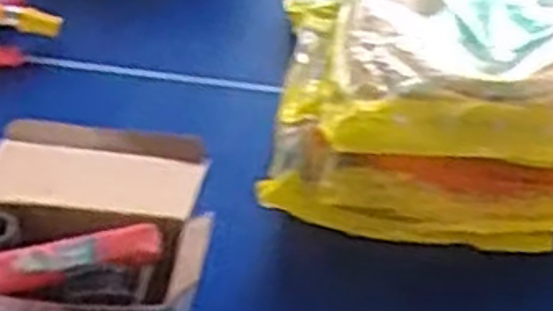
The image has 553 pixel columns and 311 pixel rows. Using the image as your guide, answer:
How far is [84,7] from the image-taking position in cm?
108.9

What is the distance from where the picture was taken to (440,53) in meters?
0.758

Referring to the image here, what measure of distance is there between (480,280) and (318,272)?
12.7 centimetres

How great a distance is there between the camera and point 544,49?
2.459 feet

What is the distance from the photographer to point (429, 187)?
794 mm

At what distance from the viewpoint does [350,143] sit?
73.8cm

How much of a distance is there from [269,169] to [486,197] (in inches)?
7.17

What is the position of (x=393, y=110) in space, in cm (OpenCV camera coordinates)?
(8.4, -3.2, 73.2)

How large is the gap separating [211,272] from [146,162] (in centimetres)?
10.6

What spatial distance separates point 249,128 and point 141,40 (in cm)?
25.6

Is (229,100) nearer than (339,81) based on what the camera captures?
No

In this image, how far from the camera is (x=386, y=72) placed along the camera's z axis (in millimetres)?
751

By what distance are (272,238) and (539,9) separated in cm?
27.8

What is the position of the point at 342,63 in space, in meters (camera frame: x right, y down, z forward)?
(0.050, -0.070, 0.779)

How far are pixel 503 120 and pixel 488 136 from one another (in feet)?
0.052

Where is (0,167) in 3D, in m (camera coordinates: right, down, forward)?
(-0.218, 0.009, 0.837)

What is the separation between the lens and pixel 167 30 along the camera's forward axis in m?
1.105

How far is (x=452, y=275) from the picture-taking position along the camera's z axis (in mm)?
802

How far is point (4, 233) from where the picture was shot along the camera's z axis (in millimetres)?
790
